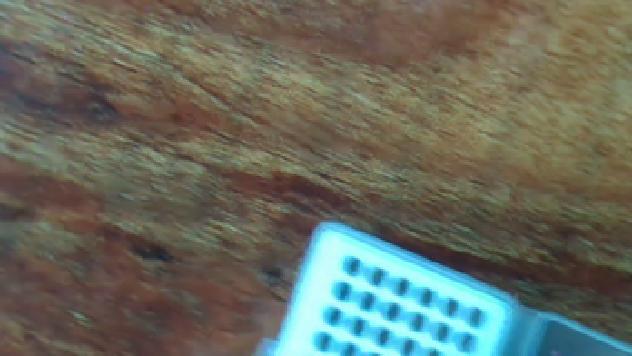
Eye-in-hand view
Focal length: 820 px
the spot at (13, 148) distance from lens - 0.388 metres
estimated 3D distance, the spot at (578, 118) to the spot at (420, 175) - 0.080 metres
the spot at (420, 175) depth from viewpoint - 0.384 metres
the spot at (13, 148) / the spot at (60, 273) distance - 0.062 metres
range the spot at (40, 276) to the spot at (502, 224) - 0.215 metres
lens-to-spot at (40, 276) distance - 0.384 metres
